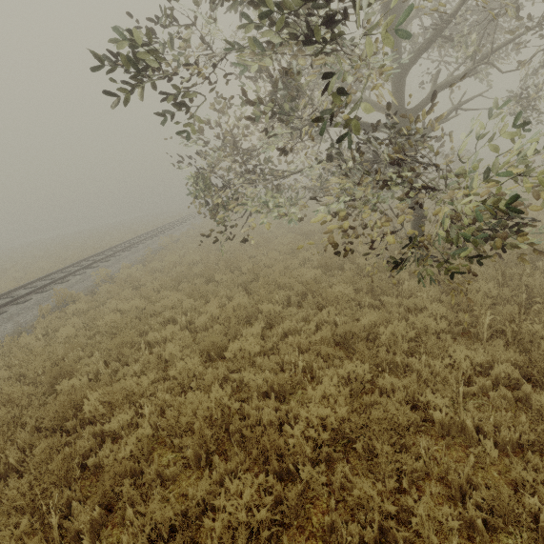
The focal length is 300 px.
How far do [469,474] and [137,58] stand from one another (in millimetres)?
6426

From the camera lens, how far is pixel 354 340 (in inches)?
238

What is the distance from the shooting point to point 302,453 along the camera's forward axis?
3.95 metres

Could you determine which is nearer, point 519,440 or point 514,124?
point 519,440

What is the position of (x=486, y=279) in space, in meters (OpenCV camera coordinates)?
(5.34, 0.18, 7.63)

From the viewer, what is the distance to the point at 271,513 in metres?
3.35

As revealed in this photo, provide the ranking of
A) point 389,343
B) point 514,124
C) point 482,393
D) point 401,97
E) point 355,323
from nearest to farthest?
point 514,124 < point 482,393 < point 389,343 < point 355,323 < point 401,97

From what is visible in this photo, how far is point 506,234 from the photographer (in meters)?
4.87

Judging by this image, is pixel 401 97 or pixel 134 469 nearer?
pixel 134 469

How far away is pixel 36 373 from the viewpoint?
6.71 meters

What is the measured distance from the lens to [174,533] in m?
3.31

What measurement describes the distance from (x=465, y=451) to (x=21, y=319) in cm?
1248

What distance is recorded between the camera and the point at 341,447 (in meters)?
4.22

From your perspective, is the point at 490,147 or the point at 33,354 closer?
the point at 490,147

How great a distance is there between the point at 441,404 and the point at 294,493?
7.44 ft

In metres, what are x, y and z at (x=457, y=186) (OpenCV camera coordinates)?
(2.80, -1.30, 4.56)

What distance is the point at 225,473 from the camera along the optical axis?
3970mm

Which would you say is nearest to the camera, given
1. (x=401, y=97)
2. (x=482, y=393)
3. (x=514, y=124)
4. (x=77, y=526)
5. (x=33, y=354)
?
(x=77, y=526)

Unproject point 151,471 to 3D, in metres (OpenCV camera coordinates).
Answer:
(-1.57, 2.57, 4.05)

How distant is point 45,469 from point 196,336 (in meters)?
4.01

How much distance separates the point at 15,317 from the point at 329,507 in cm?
1166

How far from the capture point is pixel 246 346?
5976 mm
